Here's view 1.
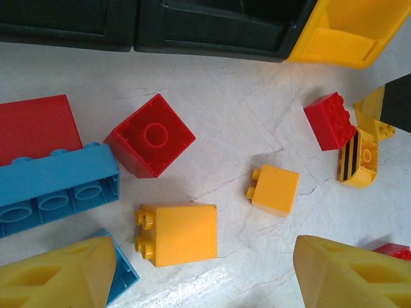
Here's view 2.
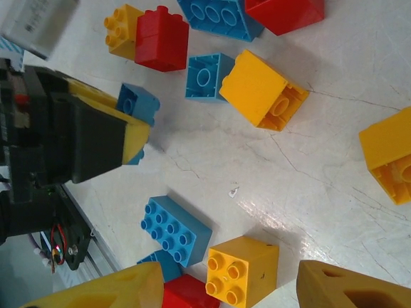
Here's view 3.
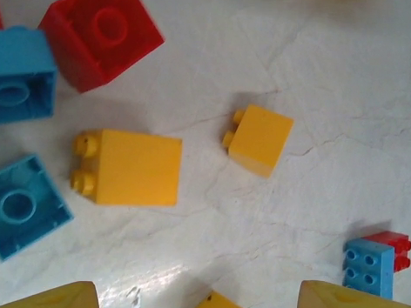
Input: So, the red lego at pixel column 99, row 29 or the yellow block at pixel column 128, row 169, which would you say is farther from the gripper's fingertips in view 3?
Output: the red lego
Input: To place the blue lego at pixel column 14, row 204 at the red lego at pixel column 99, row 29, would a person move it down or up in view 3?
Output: up
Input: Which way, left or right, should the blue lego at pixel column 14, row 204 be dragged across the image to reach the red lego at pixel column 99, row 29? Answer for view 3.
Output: right
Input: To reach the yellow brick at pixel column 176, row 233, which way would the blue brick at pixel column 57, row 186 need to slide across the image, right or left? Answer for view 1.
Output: right
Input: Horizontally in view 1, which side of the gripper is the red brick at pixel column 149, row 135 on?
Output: left
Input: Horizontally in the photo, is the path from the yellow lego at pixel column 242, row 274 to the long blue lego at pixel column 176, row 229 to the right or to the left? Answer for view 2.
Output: left
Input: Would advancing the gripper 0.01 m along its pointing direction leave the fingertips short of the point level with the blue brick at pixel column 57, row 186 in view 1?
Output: yes
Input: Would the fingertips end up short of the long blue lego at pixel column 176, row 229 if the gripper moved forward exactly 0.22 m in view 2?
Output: no
